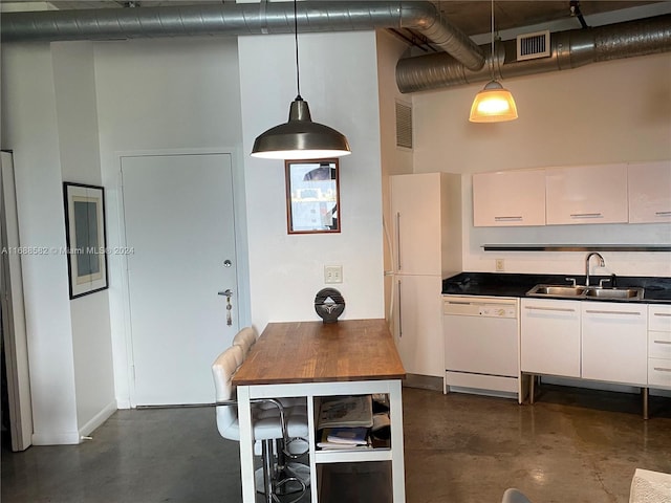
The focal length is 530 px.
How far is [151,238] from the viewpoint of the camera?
14.5 ft

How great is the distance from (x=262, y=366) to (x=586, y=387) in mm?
3327

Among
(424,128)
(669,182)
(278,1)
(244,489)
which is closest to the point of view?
(244,489)

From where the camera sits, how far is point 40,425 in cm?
384

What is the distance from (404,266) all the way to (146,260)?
2.20 metres

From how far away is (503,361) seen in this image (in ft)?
14.2

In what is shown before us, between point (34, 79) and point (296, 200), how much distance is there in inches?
81.1

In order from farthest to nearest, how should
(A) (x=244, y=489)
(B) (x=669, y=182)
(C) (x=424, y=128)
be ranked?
(C) (x=424, y=128) > (B) (x=669, y=182) > (A) (x=244, y=489)

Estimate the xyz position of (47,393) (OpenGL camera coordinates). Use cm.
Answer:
(-208, -103, -383)

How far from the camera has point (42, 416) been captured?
383 cm

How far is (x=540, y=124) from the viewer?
15.2 feet

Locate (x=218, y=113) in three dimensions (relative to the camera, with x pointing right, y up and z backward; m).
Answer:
(-0.95, 1.12, -4.32)

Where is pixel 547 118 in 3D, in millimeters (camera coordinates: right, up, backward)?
(1842, 1151, -4602)

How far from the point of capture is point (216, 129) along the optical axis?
4.34 m

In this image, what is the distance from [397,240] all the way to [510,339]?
124 cm

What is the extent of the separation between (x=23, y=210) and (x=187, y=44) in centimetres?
179

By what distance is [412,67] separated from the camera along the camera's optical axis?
4738 mm

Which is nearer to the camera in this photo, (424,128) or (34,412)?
(34,412)

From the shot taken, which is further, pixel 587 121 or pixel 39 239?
pixel 587 121

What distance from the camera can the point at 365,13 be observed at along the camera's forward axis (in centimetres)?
315

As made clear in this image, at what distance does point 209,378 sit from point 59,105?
2.41 meters

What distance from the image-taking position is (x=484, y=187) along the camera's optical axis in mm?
4633
